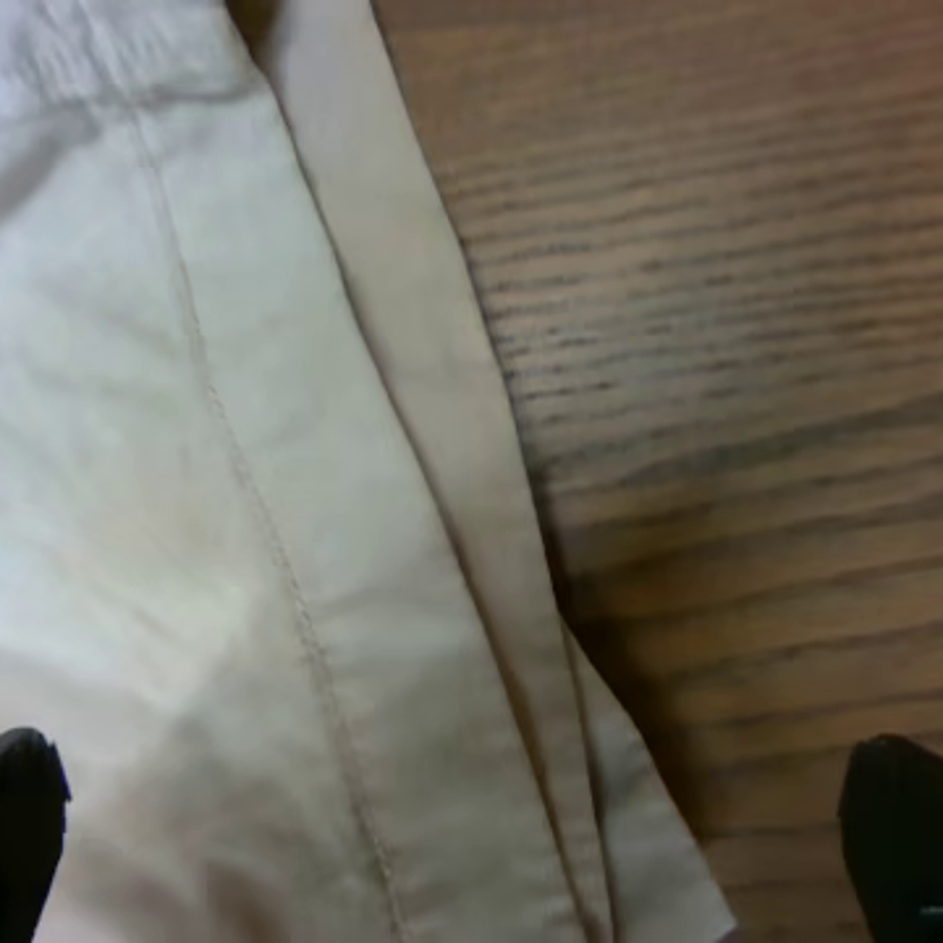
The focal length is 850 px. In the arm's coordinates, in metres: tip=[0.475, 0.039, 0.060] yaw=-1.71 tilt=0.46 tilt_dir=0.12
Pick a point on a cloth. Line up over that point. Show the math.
Cloth: pixel (24, 493)
Going straight down, the gripper lands at: (498, 654)
Gap right in the image ≈ -0.103 m
Gap up in the image ≈ 0.030 m
Image right, in the arm's axes = (cos(yaw), sin(yaw)) = (cos(-1.71), sin(-1.71)) = (-0.139, -0.990)
Image up, in the arm's axes = (-sin(yaw), cos(yaw)) = (0.990, -0.139)
Move = gap right × image right + gap up × image up = -0.103 × (-0.139, -0.990) + 0.030 × (0.990, -0.139) = (0.044, 0.098) m
Target = tip + move = (0.475, 0.039) + (0.044, 0.098) = (0.519, 0.137) m
Length of the move = √(0.044² + 0.098²) = 0.107 m
Already lined up (within 0.02 m)? 0.107 ≥ 0.02, so no
